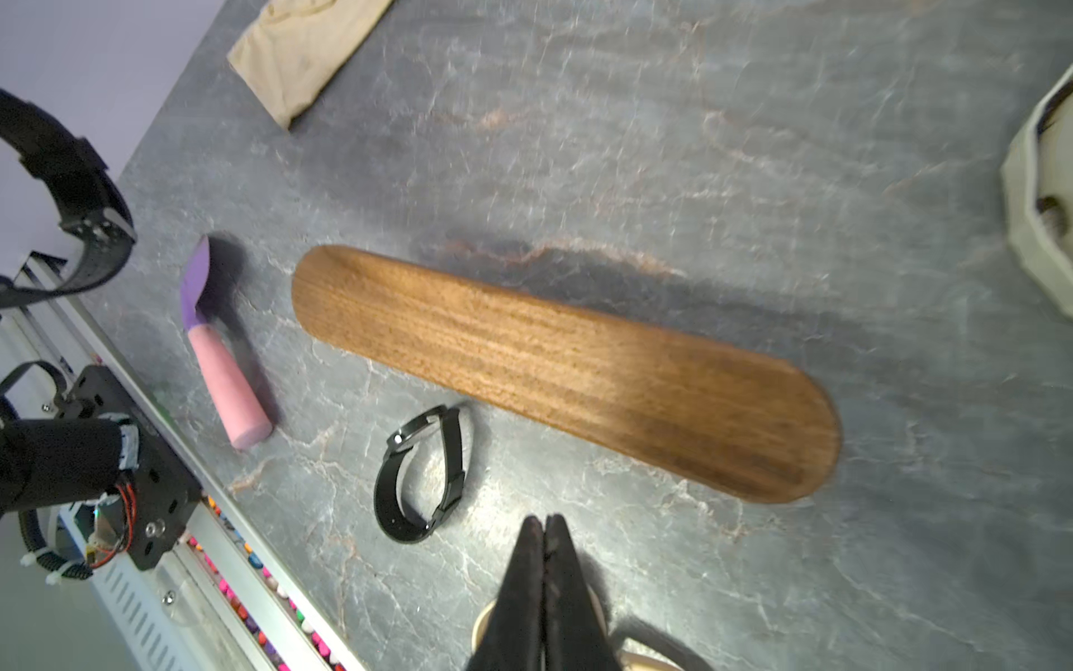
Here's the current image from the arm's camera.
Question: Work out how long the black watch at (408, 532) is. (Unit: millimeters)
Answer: 80

